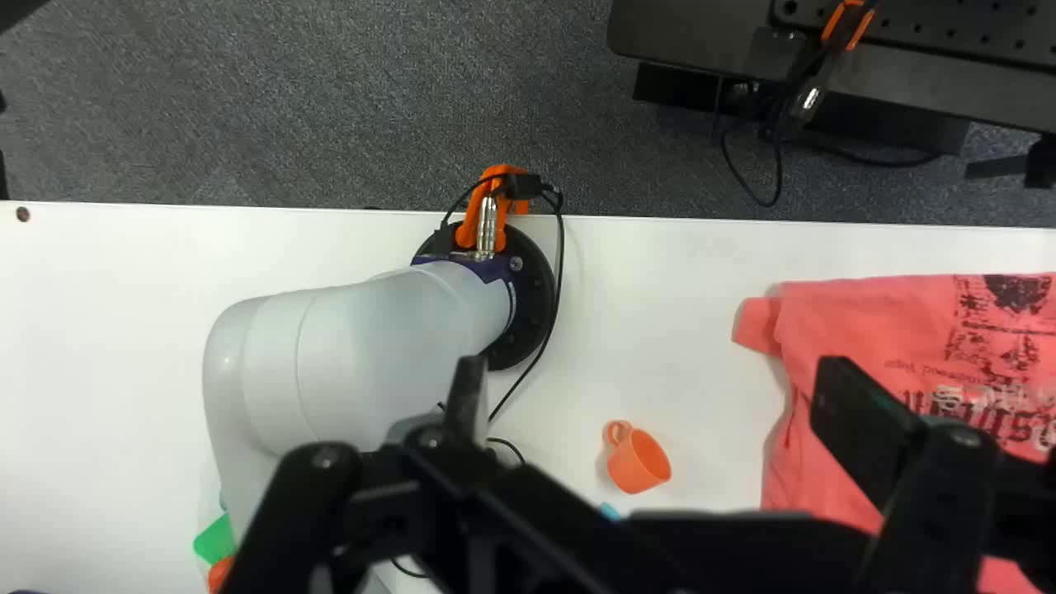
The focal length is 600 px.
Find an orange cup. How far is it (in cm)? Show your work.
Position in the image: (639, 467)
Edges: (619, 420), (648, 489)
Apparent size = sqrt((648 - 619)^2 + (489 - 420)^2) = 75 px
Physical size ≈ 7.4 cm
Distance from the camera = focal length * physical size / apparent size = 600 * 7.4 / 75 = 59.2 cm
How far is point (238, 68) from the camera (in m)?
1.509
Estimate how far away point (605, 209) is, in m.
1.364
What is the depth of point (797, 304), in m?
0.553
